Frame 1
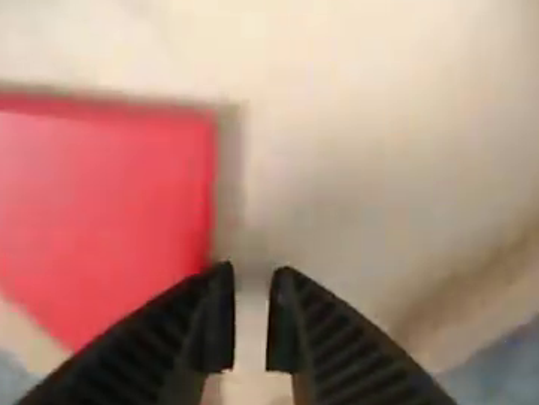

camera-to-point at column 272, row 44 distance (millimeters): 109
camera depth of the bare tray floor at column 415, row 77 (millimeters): 112
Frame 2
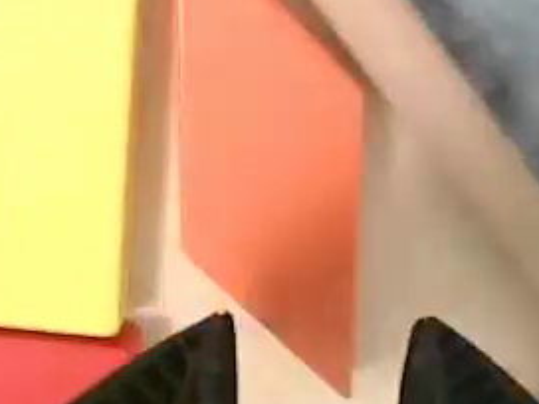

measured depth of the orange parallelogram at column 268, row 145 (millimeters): 126
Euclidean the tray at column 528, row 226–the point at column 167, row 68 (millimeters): 57
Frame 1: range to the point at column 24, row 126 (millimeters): 109
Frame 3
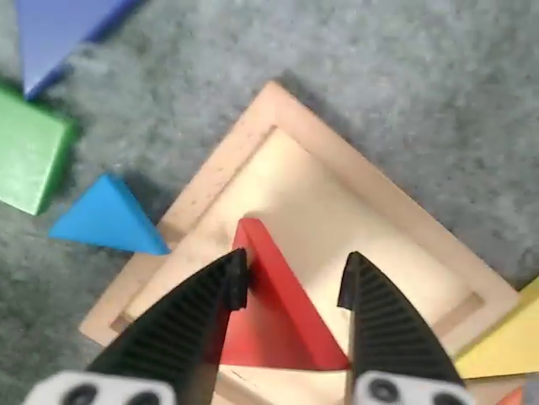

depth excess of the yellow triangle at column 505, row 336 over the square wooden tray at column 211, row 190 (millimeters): 22
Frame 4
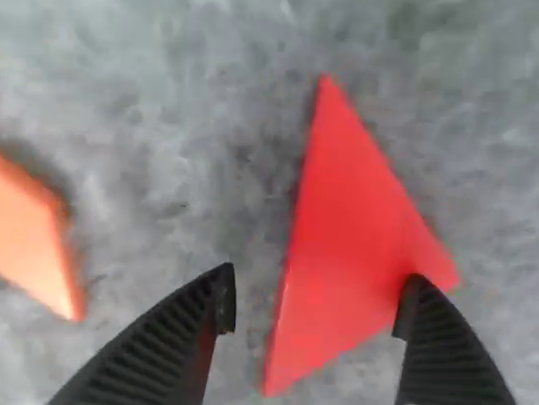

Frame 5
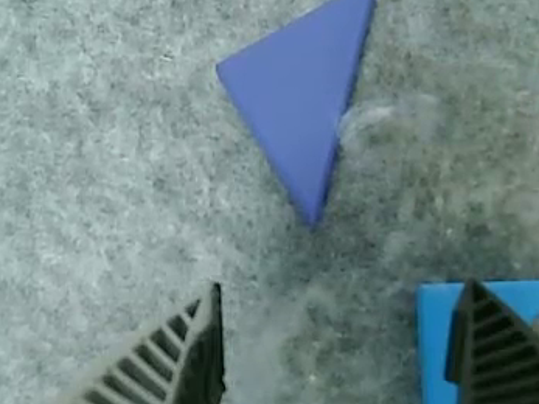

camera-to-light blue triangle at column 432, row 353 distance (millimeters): 159
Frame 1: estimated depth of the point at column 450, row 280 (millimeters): 125
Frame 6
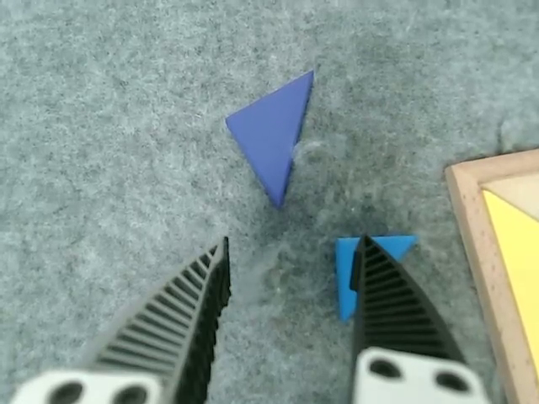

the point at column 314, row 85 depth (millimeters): 186
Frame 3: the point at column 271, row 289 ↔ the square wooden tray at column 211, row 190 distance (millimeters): 41
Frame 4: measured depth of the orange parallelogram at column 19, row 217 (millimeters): 115
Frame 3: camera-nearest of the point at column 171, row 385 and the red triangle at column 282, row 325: point at column 171, row 385
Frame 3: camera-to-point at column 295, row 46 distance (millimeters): 119
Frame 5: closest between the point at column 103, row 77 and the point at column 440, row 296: point at column 440, row 296
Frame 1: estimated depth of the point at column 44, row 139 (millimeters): 110
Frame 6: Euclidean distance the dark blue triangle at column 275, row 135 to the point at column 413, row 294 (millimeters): 99
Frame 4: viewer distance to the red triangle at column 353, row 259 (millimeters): 121
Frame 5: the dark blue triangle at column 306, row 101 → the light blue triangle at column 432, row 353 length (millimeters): 67
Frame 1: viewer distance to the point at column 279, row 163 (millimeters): 118
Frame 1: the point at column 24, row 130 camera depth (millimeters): 109
